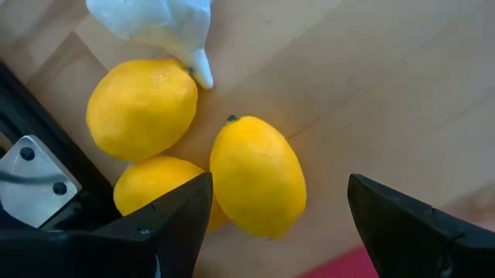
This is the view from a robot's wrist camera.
What lateral correction lines the TCP up with the yellow lemon at (155, 176) in mm? Return JSON. Count right as positive.
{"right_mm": -64}
how far forward must the claw go to be level with the yellow lemon at (155, 176)
Report lengths in mm. Return JSON.
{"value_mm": 31}
